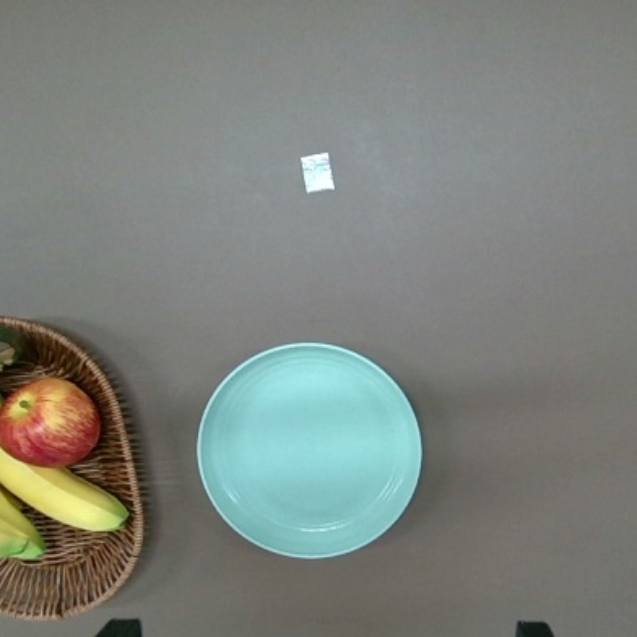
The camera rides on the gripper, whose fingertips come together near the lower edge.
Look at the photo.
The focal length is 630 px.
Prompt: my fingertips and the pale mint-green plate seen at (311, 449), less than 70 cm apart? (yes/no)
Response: yes

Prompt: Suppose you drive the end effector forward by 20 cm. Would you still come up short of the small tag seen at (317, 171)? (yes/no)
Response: yes

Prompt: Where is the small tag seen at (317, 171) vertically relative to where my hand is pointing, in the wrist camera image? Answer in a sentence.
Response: The small tag seen at (317, 171) is 22.0 cm up.

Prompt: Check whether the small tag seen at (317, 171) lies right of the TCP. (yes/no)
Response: no

